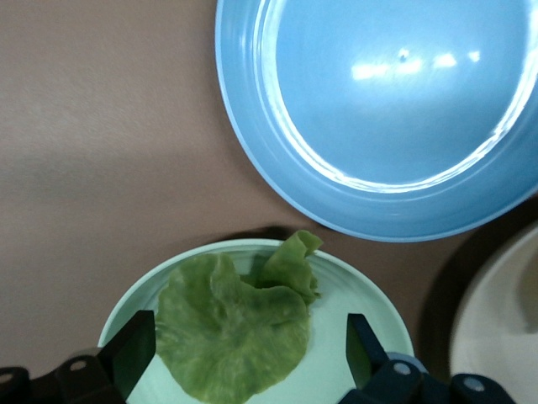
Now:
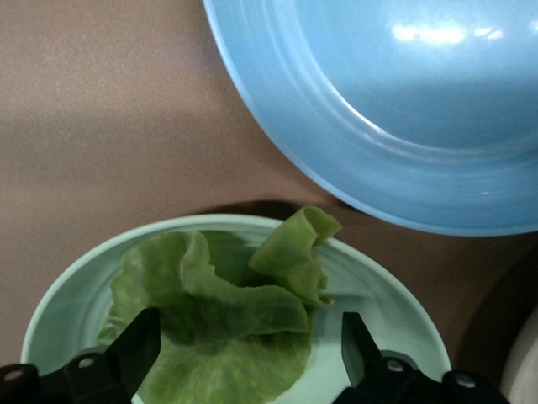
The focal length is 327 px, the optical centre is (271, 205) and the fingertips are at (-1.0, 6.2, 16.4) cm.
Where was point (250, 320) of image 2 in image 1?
[264, 314]
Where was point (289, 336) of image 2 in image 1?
[293, 323]
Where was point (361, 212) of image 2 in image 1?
[336, 231]
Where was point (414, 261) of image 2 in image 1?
[379, 263]
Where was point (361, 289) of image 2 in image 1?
[340, 285]
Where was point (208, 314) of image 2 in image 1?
[232, 313]
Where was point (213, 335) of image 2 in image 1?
[236, 329]
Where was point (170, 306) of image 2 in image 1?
[203, 310]
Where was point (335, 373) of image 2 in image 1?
[330, 354]
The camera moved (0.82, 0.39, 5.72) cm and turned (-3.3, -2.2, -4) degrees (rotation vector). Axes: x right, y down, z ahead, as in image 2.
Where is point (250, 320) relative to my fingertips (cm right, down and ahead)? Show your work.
In image 1: (264, 314)
Lens distortion: small
Without the rotation = (264, 314) rotated by (3.3, 2.2, 4) degrees = (270, 293)
Parallax in y = 293 - 320 = -27 px
Pixels from centre = 293 - 205 = 88 px
Depth = (focal length * move down - pixels from centre * move ahead) / parallax = (327 * 0.39 - 88 * 5.72) / (-27) = (127.53 - 503.36) / (-27) = -375.83 / (-27) = 13.9 cm
Right of the camera = (x - centre x) * depth / focal length = (250 - 271) * 13.9 / 327 = -0.9 cm
Down from the camera = (y - centre y) * depth / focal length = (320 - 205) * 13.9 / 327 = 4.9 cm
Offset = (right, down, depth) - fingertips = (-0.9, 4.9, 13.9) - (-1.0, 6.2, 16.4) = (0.1, -1.3, -2.5) cm
Between the fingers? maybe
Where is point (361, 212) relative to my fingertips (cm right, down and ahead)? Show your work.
In image 1: (336, 231)
Lens distortion: small, but there's too little parallax to triangulate reliably
Estimated depth ≈ 14.8 cm
Right of the camera = (x - centre x) * depth / focal length = (361 - 271) * 14.8 / 327 = 4.1 cm
Down from the camera = (y - centre y) * depth / focal length = (212 - 205) * 14.8 / 327 = 0.3 cm
Offset = (right, down, depth) - fingertips = (4.1, 0.3, 14.8) - (-1.0, 6.2, 16.4) = (5.1, -5.9, -1.6) cm
Between the fingers? no
